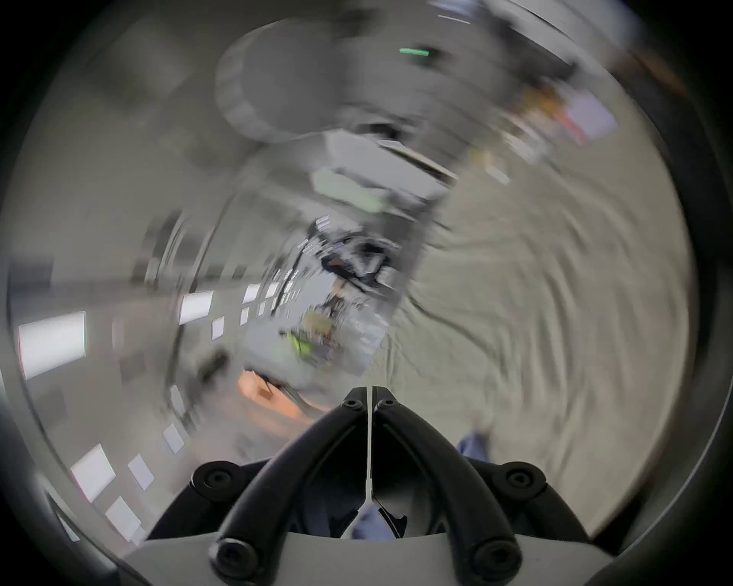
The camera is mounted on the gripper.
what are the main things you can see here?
black gripper jaws, wrinkled beige cloth, ceiling lights, blurry clutter

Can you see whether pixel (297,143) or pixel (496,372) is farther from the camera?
pixel (297,143)

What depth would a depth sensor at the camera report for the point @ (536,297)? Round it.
approx. 36 cm

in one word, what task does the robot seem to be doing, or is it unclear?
unclear

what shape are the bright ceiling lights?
they look like flat four-sided panels, roughly rectangular.

